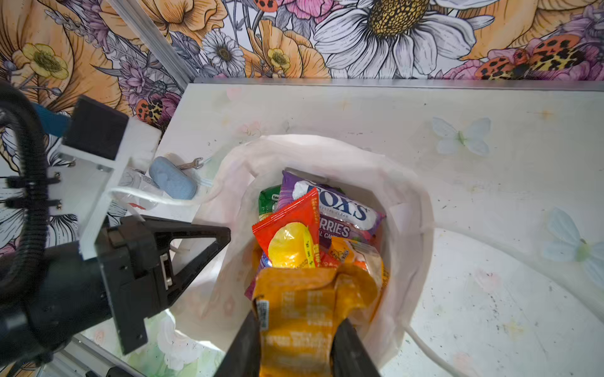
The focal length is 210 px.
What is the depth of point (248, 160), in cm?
21.9
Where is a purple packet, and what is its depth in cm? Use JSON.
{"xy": [343, 212], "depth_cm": 22.9}
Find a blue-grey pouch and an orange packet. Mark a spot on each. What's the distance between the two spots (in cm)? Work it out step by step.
Blue-grey pouch: pixel (173, 181), depth ≈ 52.8 cm
Orange packet: pixel (300, 303), depth ≈ 7.8 cm
Gap in the image plane ≈ 31.8 cm
Depth gap = 52.8 - 7.8 = 45.0 cm
Distance = sqrt(gap in the image plane^2 + depth gap^2) = sqrt(31.8^2 + 45.0^2) = 55.1 cm
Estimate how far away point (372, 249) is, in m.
0.218
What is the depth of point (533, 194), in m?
0.362
